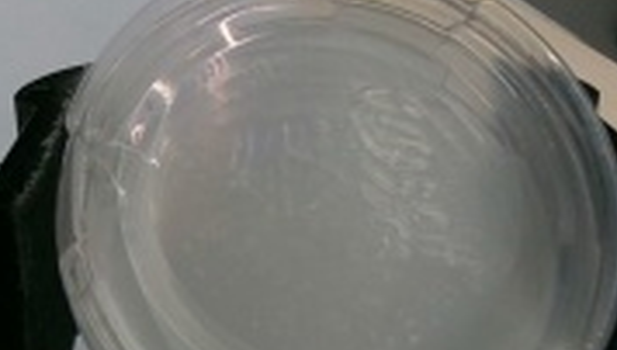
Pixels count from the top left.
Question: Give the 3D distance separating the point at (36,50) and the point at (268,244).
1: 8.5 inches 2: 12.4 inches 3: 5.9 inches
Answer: 1

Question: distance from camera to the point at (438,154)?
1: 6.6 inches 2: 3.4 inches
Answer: 2

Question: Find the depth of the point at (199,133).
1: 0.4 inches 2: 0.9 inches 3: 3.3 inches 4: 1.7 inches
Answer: 3

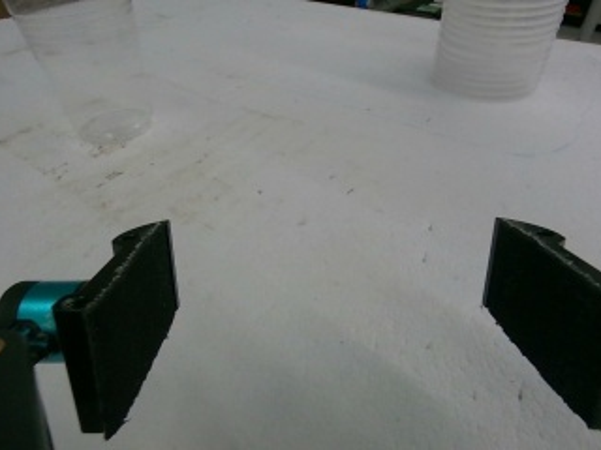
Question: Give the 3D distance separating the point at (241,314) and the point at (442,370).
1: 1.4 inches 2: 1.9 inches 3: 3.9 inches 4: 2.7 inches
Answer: 4

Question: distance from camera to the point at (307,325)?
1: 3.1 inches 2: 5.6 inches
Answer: 2

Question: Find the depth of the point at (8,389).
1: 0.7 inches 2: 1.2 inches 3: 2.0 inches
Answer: 3

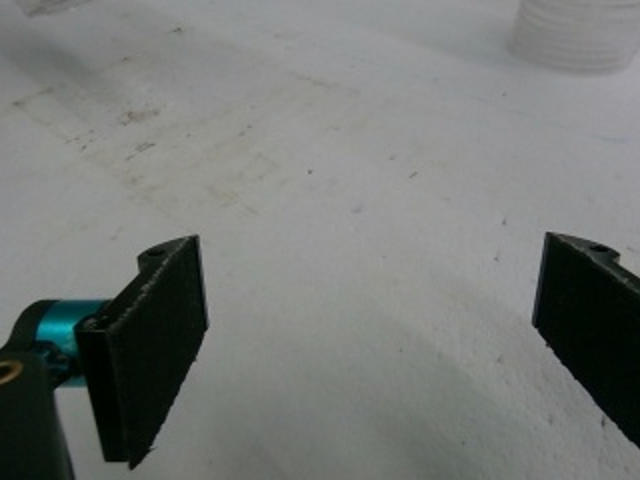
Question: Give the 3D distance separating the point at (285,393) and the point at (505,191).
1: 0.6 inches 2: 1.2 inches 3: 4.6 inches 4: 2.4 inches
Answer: 3

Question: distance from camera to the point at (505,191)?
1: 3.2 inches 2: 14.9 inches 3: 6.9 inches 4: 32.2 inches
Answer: 3

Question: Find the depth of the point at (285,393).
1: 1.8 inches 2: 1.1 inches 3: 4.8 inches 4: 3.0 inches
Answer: 3

